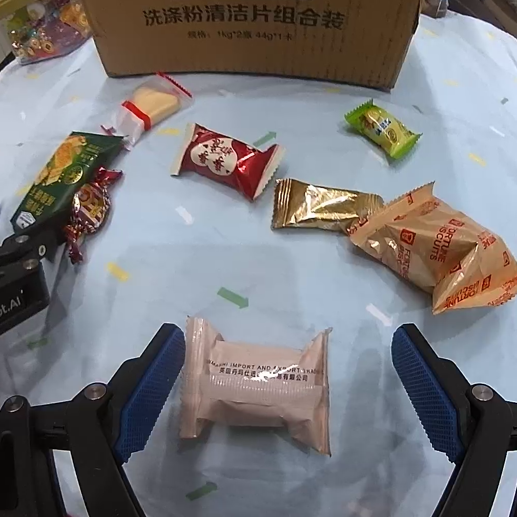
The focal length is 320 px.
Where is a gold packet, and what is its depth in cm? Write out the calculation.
Pixel: (320, 204)
Opposite edges: (273, 202), (378, 209)
Span in pixels = sqrt((378 - 273)^2 + (209 - 202)^2) = 105 px
True span: about 5.5 cm
Distance = focal length * true span / span in pixels = 320 * 5.5 / 105 = 16.8 cm
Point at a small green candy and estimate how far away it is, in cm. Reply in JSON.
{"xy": [381, 130], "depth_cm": 17.7}
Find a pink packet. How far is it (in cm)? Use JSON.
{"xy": [256, 389], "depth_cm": 10.1}
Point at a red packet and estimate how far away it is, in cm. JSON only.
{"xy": [228, 158], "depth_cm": 15.5}
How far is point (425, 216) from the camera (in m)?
0.138
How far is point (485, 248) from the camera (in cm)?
11.2
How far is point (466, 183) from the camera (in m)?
0.177
